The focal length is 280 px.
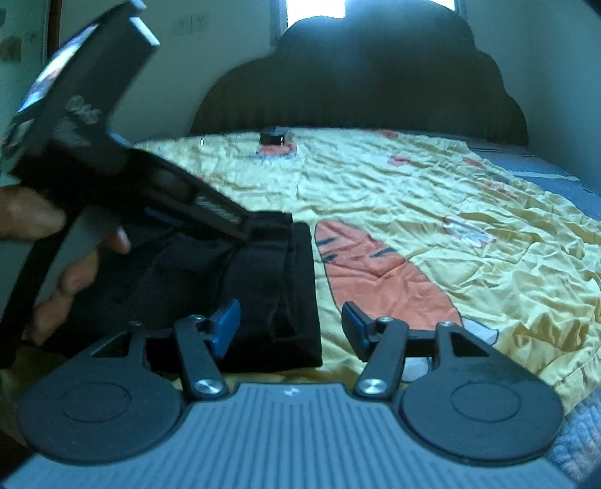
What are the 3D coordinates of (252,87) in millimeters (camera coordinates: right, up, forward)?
(-165, 665, 1110)

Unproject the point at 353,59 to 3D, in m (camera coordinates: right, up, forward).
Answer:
(0.296, 0.828, 1.090)

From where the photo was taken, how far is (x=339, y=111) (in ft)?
3.957

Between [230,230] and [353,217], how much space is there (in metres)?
0.182

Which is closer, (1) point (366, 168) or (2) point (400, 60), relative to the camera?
(1) point (366, 168)

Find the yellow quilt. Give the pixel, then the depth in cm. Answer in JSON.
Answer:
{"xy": [432, 226], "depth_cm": 29.7}

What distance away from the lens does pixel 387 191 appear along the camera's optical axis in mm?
386

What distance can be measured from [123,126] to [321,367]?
1412mm

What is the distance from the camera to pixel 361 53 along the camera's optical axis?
3.538 feet

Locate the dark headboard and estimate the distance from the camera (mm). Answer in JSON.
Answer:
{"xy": [357, 83], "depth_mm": 1148}

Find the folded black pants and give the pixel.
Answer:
(263,286)

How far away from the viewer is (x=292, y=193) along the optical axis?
389 millimetres

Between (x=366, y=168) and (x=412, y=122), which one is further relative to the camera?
(x=412, y=122)

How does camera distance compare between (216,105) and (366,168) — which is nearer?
(366,168)

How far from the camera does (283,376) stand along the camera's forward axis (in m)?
0.141

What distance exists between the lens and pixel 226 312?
0.351ft

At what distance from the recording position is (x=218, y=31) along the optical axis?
3.221 ft

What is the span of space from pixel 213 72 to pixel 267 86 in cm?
25.7

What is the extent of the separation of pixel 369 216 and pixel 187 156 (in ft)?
1.539

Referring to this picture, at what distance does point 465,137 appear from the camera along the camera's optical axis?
4.306ft
